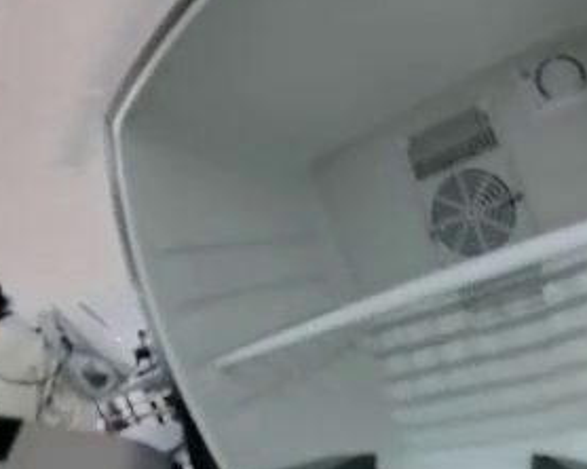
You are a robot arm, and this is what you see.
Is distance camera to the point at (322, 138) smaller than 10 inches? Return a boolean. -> False
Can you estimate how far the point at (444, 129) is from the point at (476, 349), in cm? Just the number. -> 22.3
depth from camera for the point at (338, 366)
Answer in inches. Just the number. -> 12.2
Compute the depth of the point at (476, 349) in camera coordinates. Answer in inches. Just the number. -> 10.3
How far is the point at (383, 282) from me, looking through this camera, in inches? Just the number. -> 13.2
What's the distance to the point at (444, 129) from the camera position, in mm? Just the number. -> 286
